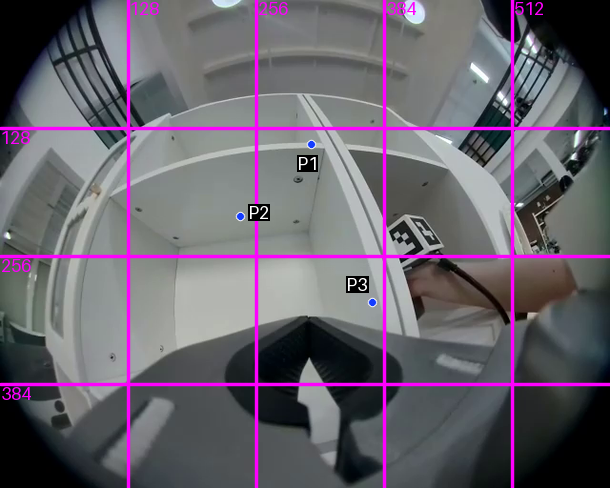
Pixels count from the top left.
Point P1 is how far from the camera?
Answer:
~17.4 cm
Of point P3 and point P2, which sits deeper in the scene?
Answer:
point P2
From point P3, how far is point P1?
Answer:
~20.4 cm
